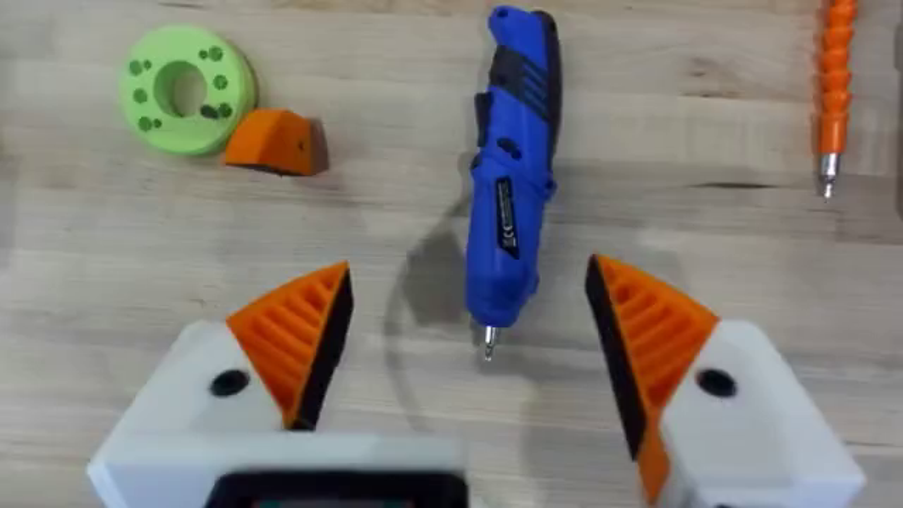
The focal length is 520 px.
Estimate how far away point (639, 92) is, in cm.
35.5
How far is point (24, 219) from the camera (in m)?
0.385
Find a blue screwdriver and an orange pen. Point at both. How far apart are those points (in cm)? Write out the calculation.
Blue screwdriver: at (511, 168), depth ≈ 32.1 cm
Orange pen: at (835, 85), depth ≈ 33.6 cm
Difference across the image ≈ 22.0 cm
Depth difference = 33.6 - 32.1 = 1.5 cm
Straight-line distance = sqrt(difference across the image^2 + depth difference^2) = sqrt(22.0^2 + 1.5^2) = 22.1 cm
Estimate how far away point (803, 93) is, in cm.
34.9
